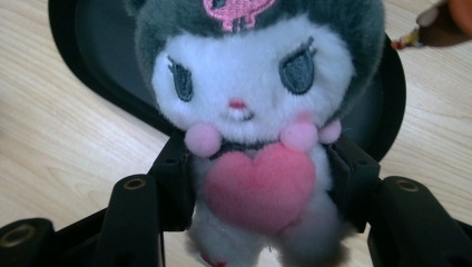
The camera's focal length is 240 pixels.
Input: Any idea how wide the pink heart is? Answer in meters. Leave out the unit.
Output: 0.031
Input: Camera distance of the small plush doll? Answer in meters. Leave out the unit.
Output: 0.066
